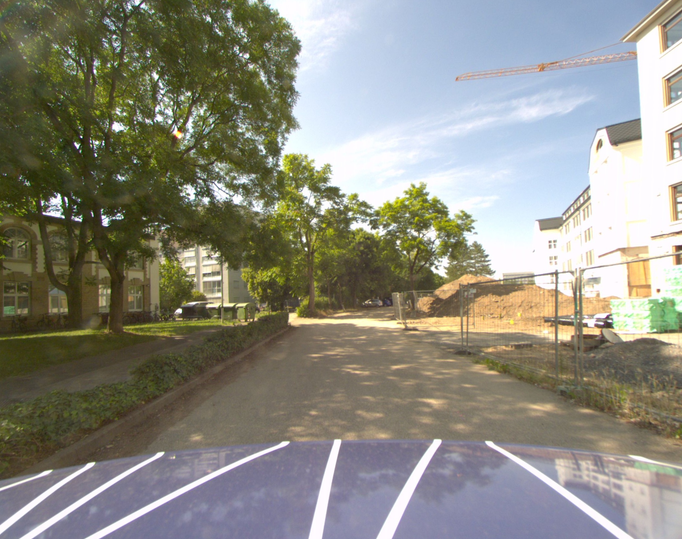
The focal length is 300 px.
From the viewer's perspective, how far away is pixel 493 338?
12.5 m

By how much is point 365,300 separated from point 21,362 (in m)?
52.5

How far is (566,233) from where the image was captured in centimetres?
6665

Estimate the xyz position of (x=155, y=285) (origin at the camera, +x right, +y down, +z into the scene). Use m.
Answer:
(-16.60, 1.46, 26.32)

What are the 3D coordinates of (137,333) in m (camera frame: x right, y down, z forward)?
(-10.35, 3.25, 14.72)

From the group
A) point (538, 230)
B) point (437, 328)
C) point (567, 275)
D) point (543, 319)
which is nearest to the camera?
point (437, 328)

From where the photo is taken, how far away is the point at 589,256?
52.7m

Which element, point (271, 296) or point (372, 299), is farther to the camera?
point (372, 299)

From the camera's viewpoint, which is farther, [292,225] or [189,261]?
[189,261]

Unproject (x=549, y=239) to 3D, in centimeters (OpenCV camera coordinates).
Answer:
(5005, -696, 7218)

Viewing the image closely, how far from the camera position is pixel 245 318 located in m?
21.7

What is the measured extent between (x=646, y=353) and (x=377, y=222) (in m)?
20.3

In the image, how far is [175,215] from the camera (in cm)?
701

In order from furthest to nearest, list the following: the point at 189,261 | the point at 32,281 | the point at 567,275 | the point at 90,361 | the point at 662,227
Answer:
the point at 567,275, the point at 189,261, the point at 662,227, the point at 32,281, the point at 90,361

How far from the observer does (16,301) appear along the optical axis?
2101 centimetres

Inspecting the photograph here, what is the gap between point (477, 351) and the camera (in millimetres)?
8299

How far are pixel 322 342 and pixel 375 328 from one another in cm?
596

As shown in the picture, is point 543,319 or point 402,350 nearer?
point 402,350

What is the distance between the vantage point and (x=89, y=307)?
70.9 feet

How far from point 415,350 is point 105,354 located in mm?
9837

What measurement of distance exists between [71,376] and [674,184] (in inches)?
1306

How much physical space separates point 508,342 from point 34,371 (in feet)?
47.5

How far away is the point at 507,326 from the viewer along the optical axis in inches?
614
